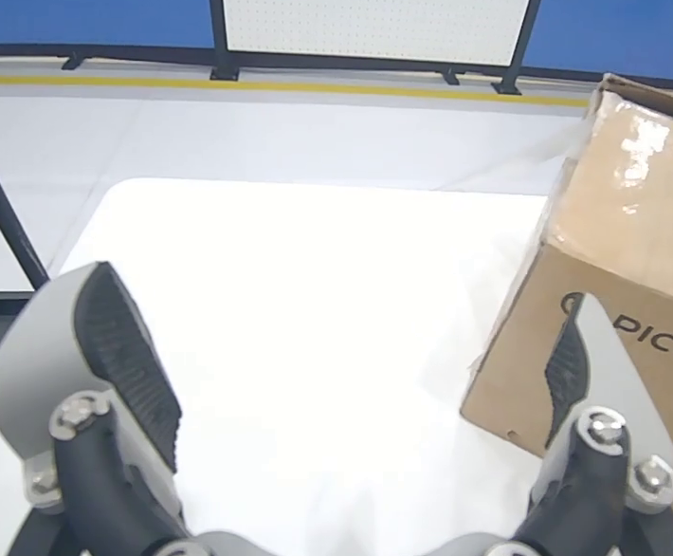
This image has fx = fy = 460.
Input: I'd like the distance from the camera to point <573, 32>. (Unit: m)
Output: 2.292
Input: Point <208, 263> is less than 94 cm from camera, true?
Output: yes
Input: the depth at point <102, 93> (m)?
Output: 2.079
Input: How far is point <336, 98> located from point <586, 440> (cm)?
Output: 233.7
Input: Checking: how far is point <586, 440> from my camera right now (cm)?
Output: 7.9
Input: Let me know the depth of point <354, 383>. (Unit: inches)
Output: 13.4
